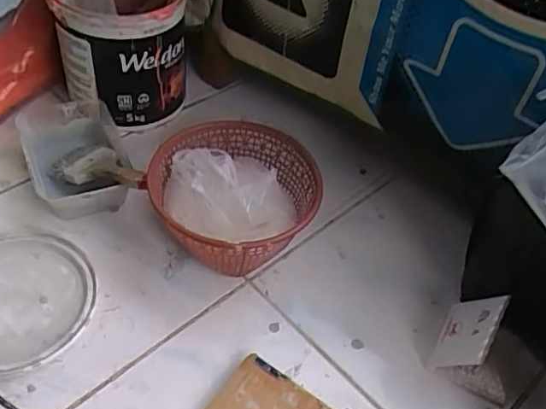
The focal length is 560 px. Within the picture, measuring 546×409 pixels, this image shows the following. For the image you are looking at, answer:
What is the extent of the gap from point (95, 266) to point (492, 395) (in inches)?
18.52

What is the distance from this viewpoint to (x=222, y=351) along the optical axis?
0.610m

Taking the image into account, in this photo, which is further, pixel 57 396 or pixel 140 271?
pixel 140 271

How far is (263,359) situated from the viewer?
59.4 cm

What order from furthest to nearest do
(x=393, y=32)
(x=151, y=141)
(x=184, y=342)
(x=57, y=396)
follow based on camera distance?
1. (x=151, y=141)
2. (x=393, y=32)
3. (x=184, y=342)
4. (x=57, y=396)

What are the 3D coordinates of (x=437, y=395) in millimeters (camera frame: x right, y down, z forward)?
(179, 207, 604)

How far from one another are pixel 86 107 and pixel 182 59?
0.162 meters

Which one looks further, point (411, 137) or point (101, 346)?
point (411, 137)

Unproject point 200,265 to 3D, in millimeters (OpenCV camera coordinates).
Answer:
(-88, 73, 675)

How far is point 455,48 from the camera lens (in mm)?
654

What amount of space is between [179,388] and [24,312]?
191 millimetres

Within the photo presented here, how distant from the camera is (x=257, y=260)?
0.639 metres

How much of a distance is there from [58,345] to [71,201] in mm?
186

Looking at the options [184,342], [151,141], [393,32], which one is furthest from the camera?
[151,141]

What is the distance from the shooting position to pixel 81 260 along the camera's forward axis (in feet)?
2.160

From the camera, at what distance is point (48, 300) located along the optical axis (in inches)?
24.36

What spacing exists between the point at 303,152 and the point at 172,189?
0.174m

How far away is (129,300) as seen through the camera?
2.072ft

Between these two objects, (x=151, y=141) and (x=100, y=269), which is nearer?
(x=100, y=269)

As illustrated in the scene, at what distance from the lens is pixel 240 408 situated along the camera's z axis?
55.4 cm

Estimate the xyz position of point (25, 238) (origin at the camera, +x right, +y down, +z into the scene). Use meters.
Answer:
(-0.299, 0.041, 0.677)

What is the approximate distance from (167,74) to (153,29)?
83 millimetres

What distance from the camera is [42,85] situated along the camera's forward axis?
2.843ft
